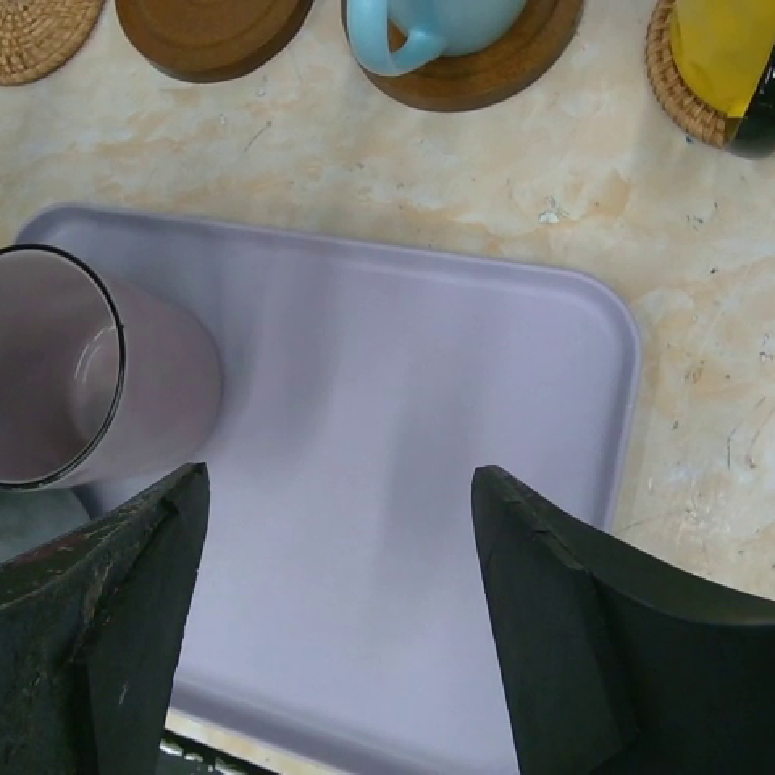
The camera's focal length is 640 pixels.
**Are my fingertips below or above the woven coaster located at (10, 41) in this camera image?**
Below

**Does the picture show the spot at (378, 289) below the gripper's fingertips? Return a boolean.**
False

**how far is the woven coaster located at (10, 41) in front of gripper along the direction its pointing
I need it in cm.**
28.9

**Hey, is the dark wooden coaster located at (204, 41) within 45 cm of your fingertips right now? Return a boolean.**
True

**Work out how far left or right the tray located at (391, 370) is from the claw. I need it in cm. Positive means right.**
+1.9

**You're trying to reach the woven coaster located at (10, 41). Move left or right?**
left

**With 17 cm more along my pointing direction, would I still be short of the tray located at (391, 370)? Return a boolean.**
False

